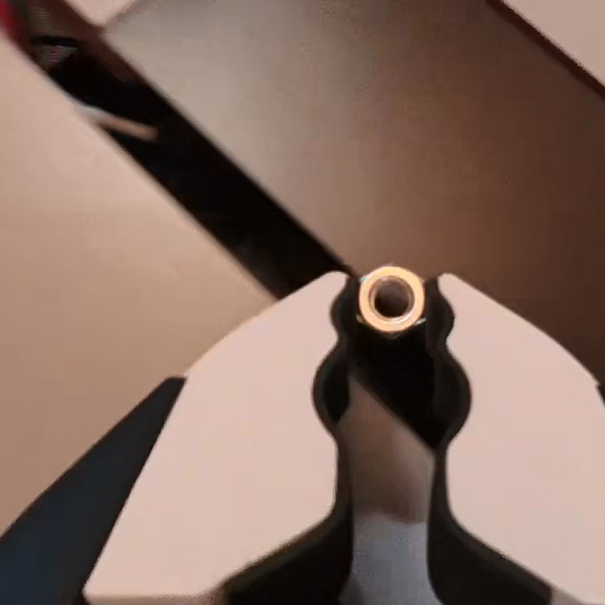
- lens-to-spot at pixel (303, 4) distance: 7.2 inches.
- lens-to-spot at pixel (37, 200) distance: 6.7 inches.
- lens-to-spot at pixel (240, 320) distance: 6.2 inches.
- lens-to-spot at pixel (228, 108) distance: 6.9 inches.
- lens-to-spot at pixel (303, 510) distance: 2.9 inches.
